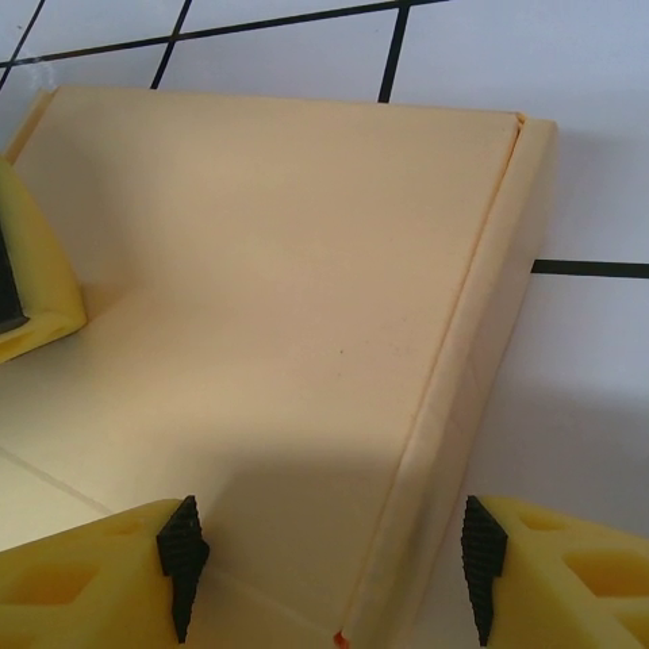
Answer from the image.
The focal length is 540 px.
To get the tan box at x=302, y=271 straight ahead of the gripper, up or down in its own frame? Up.
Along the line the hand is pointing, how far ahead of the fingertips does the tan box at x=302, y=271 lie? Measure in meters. 0.037 meters.
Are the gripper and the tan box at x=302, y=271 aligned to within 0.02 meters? No.
